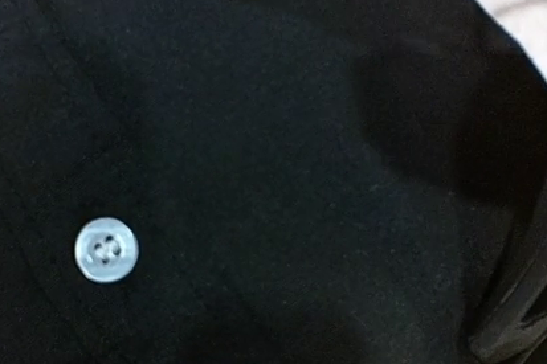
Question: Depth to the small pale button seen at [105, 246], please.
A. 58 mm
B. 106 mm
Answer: B

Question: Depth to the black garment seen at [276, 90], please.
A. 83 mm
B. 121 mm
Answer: B

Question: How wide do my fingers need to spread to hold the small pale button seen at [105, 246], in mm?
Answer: 16 mm

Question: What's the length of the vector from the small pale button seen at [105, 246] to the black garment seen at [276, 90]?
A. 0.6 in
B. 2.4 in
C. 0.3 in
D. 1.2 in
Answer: B

